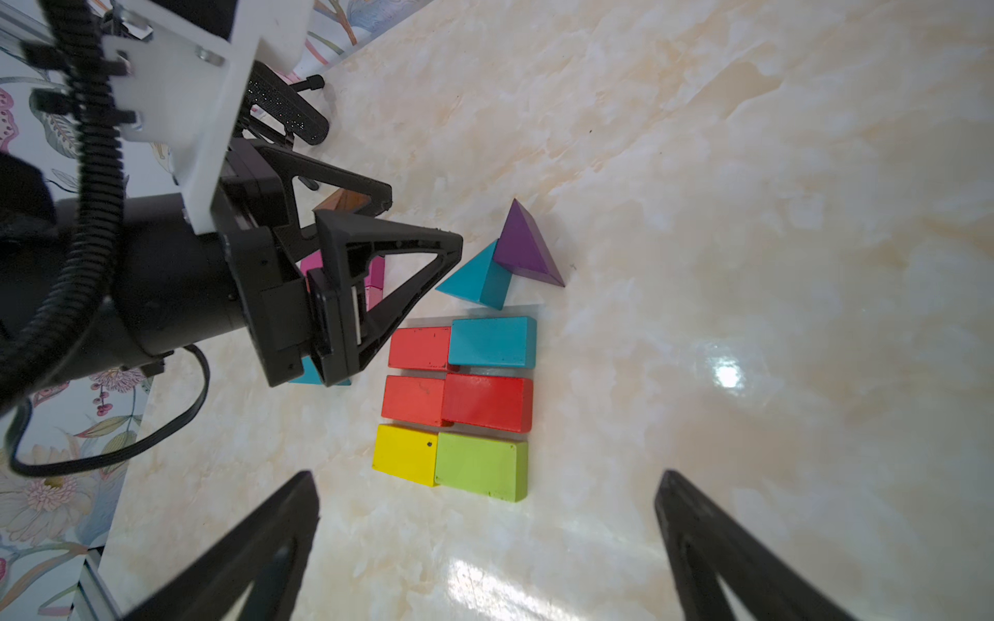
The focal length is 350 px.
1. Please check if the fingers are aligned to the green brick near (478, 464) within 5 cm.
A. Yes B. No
B
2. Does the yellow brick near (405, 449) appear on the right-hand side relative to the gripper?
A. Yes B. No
B
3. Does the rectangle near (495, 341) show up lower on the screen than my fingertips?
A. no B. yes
A
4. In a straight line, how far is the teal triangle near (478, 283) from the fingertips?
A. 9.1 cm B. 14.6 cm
B
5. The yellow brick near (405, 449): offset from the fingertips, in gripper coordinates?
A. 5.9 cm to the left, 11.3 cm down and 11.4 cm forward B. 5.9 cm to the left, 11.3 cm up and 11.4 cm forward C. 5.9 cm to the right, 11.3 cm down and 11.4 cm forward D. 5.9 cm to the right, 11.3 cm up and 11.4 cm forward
A
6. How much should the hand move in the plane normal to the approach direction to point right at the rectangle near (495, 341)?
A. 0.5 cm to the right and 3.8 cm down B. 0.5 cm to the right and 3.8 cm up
A
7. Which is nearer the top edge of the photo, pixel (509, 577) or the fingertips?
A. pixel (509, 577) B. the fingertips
B
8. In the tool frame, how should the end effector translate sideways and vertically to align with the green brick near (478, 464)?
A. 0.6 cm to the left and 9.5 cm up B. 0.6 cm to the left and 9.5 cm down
B
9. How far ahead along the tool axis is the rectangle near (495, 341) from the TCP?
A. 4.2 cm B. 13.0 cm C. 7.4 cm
B
